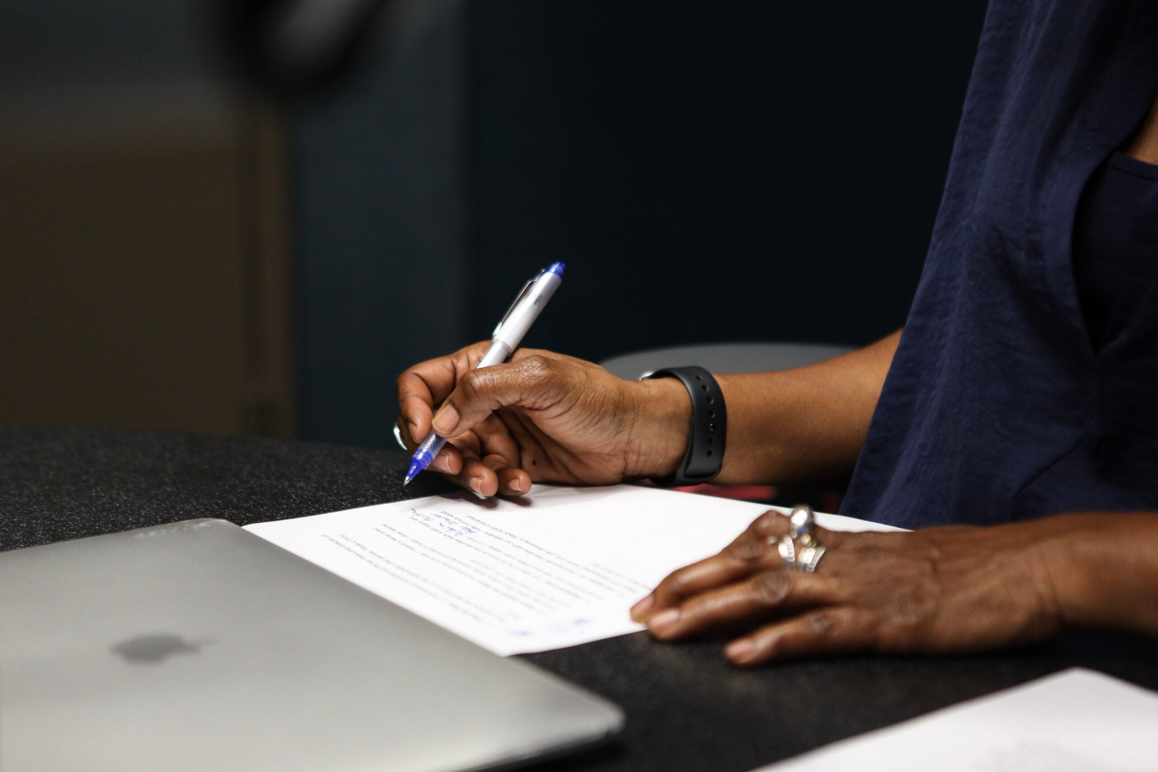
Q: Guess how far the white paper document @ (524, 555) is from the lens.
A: 78.9 centimetres
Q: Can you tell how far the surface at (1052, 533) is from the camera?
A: 69.9 centimetres
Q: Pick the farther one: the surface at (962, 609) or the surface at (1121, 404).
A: The surface at (1121, 404)
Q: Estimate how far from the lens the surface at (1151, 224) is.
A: 82.3 centimetres
